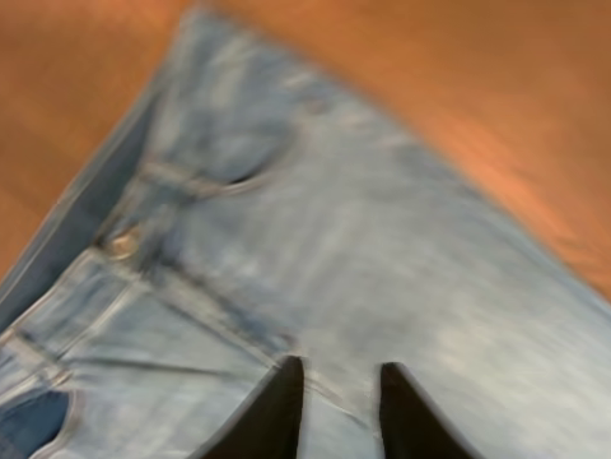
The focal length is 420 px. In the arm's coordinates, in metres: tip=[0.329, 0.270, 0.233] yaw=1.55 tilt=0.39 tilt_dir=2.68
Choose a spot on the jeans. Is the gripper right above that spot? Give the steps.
Jeans: pixel (264, 231)
Spot straight below the gripper: (290, 240)
Gap right in the picture ≈ -0.020 m
Gap up in the picture ≈ 0.008 m
Picture right, in the arm's axes = (cos(yaw), sin(yaw)) = (cos(1.55), sin(1.55)) = (0.021, 1.000)
Picture up, in the arm's axes = (-sin(yaw), cos(yaw)) = (-1.000, 0.021)
Move = gap right * picture right + gap up * picture up = -0.020 * (0.021, 1.000) + 0.008 * (-1.000, 0.021) = (-0.008, -0.020) m
Target = tip + move = (0.329, 0.270) + (-0.008, -0.020) = (0.321, 0.250) m
Length of the move = sqrt((-0.008)^2 + (-0.020)^2) = 0.022 m
Lined up (within 0.02 m)? 0.022 >= 0.02, so no
